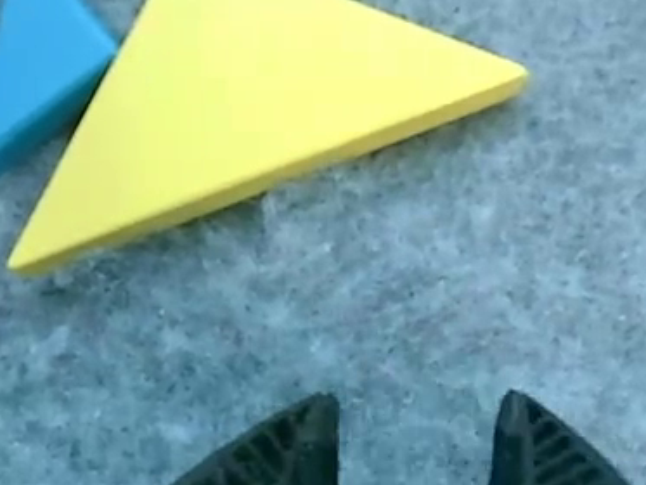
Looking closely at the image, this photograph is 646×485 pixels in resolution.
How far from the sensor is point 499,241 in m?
0.134

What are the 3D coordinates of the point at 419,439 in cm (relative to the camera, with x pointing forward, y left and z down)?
(13.0, -1.6, 3.3)

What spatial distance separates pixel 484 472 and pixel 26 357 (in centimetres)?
8.3

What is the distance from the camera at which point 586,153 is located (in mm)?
134

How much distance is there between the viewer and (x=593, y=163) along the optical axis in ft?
0.439

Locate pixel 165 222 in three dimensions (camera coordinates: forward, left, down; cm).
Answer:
(13.7, 2.7, -0.3)

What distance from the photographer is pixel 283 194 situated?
14.2 centimetres

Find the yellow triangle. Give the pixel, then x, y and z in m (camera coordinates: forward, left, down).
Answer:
(248,82), at (0.135, 0.013, -0.027)

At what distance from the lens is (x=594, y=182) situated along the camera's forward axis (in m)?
0.133

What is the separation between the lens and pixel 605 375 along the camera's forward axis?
128 mm

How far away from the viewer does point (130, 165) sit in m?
0.136

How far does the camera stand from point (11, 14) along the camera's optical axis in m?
0.146

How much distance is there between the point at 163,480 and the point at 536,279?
0.073 m

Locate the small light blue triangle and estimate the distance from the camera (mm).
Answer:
(40, 47), 144 mm
